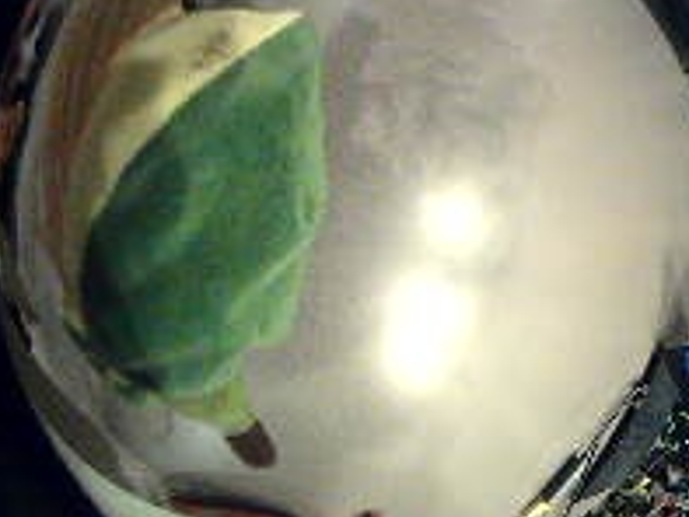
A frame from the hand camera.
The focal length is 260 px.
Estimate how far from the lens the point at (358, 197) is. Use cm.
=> 11.4
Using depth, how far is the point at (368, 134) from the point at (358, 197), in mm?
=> 28
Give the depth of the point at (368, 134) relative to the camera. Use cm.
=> 10.9
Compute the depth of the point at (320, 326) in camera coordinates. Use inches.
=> 4.8
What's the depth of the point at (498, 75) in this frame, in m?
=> 0.108
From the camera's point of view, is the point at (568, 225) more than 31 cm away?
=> Nope
